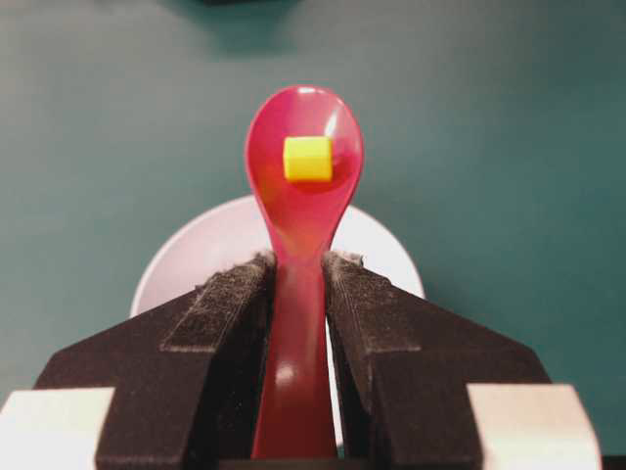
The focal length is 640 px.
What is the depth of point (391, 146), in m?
0.483
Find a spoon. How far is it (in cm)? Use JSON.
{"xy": [301, 186], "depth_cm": 17.6}
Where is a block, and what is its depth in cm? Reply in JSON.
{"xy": [309, 159], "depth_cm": 17.7}
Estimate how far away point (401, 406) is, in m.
0.082
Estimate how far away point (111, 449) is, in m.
0.077
